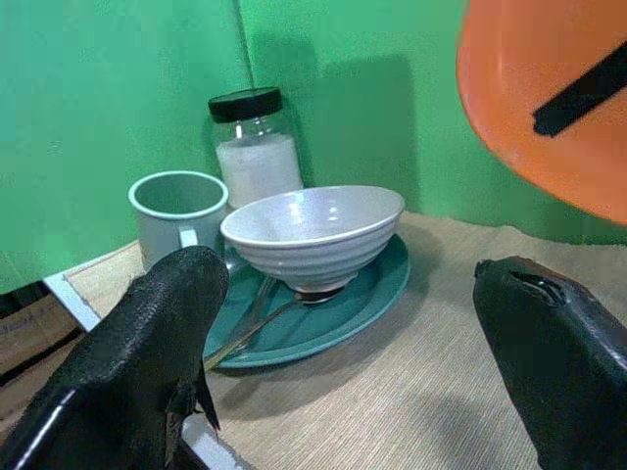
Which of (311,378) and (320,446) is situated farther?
(311,378)

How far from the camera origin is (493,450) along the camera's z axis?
7.92 inches

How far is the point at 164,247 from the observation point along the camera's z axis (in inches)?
12.40

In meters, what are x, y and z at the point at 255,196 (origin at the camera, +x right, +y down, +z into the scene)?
(-0.079, -0.049, 0.512)

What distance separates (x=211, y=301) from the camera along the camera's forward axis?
91 mm

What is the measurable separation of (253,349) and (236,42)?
16.95 inches

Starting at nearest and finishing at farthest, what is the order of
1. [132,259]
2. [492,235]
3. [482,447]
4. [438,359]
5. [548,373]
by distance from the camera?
[548,373]
[482,447]
[438,359]
[492,235]
[132,259]

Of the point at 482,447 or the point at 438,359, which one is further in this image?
the point at 438,359

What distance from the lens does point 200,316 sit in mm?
85

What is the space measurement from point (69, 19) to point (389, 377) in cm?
47.9

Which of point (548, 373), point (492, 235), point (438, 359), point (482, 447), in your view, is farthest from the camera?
point (492, 235)

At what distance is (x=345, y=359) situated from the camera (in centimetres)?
27.2

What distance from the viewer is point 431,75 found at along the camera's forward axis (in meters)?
0.380

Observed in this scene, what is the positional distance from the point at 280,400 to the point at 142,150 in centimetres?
37.8

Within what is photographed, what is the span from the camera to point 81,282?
0.444 meters

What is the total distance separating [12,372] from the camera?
58.7 cm

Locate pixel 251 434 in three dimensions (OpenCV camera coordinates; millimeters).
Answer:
(-39, 119, 236)

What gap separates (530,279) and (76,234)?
51.8 cm

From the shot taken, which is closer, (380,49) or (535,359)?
(535,359)

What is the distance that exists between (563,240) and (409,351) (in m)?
0.197

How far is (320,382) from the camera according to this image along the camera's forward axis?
0.259 m

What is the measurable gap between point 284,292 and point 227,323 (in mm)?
53

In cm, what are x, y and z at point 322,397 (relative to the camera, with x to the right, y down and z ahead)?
(0.4, 10.2, 24.9)
